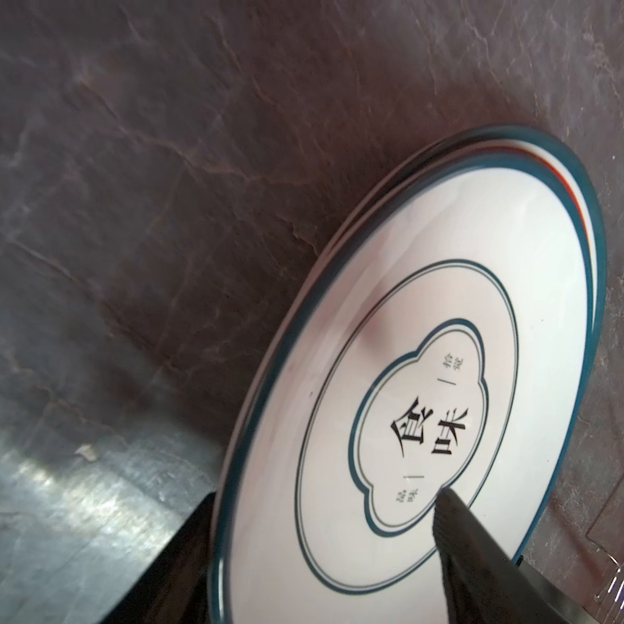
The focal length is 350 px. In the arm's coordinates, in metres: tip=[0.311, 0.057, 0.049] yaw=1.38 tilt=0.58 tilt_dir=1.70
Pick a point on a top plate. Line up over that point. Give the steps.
Top plate: pixel (456, 271)
Going straight down, the gripper lands at: (302, 469)
Offset right in the picture: about 0.064 m
Offset up in the picture: about 0.051 m
Picture right, in the arm's axes = (cos(yaw), sin(yaw)) = (cos(1.38), sin(1.38)) = (0.190, 0.982)
Picture up, in the arm's axes = (-sin(yaw), cos(yaw)) = (-0.982, 0.190)
Move = offset right * picture right + offset up * picture up = 0.064 * (0.190, 0.982) + 0.051 * (-0.982, 0.190) = (-0.038, 0.073) m
Goal = tip + move = (0.311, 0.057) + (-0.038, 0.073) = (0.273, 0.130) m
Distance to move = sqrt((-0.038)^2 + 0.073^2) = 0.082 m
Lined up before the move (within 0.02 m)? 0.082 >= 0.02, so no
